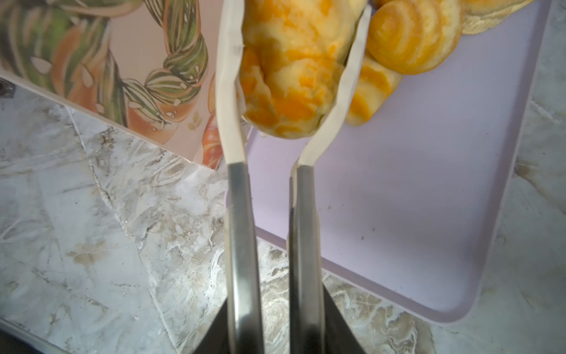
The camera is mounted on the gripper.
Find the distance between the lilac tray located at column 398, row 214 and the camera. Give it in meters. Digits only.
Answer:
0.213
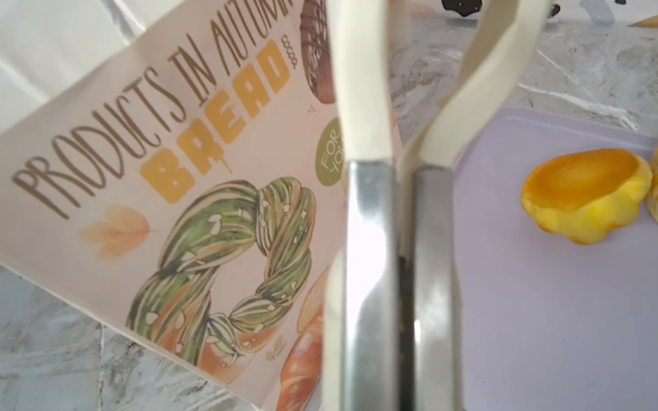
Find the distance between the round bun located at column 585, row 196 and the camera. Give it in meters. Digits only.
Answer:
0.280
